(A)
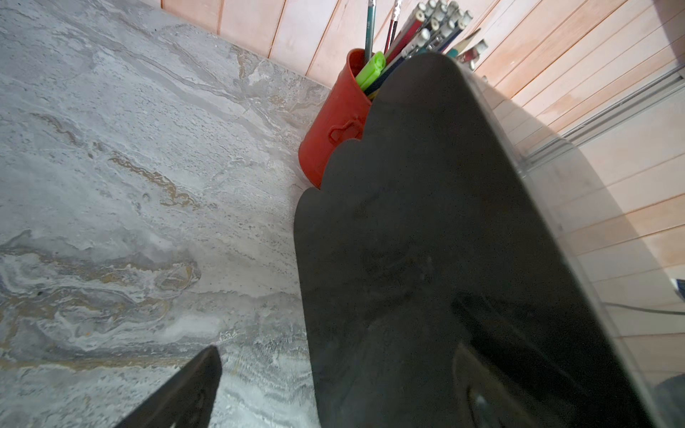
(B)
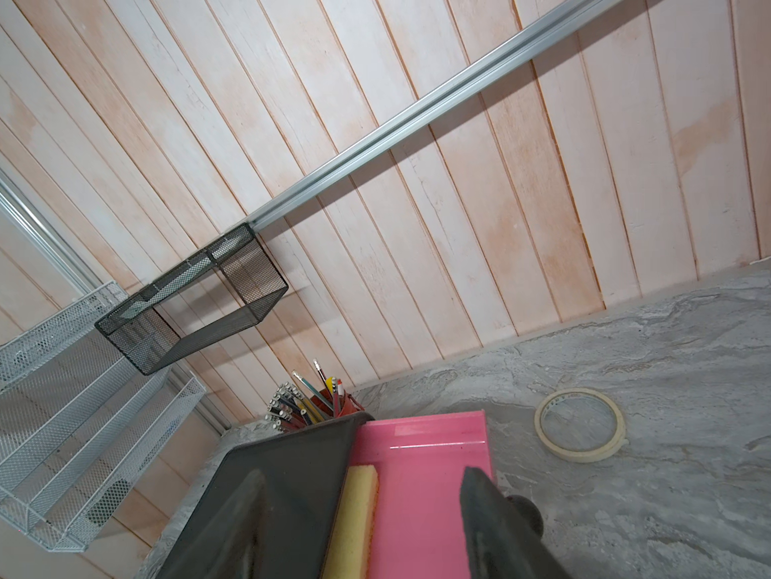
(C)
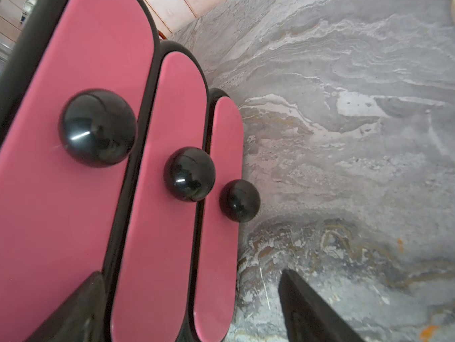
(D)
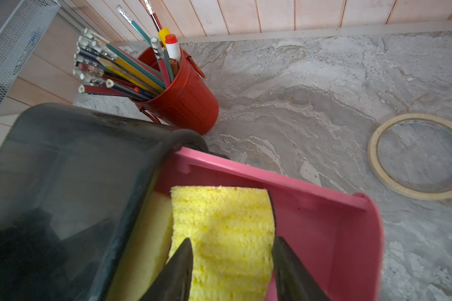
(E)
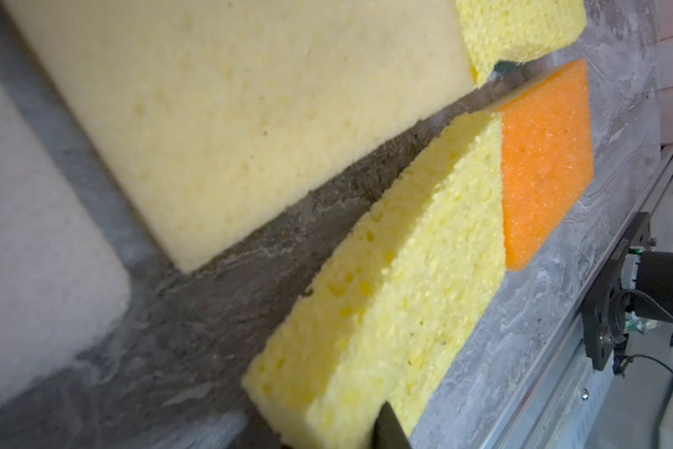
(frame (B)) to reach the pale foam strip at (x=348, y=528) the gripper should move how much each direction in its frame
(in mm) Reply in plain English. To get to the pale foam strip at (x=348, y=528): 17 millimeters to the left, 184 millimeters down and 100 millimeters forward.
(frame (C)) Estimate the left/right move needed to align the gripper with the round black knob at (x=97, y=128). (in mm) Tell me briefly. 38 millimeters to the left or so.
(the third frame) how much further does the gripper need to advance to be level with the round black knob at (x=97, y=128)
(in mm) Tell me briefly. Around 18 millimeters forward.
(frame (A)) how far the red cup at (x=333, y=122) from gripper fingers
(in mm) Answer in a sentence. That's about 193 millimeters.
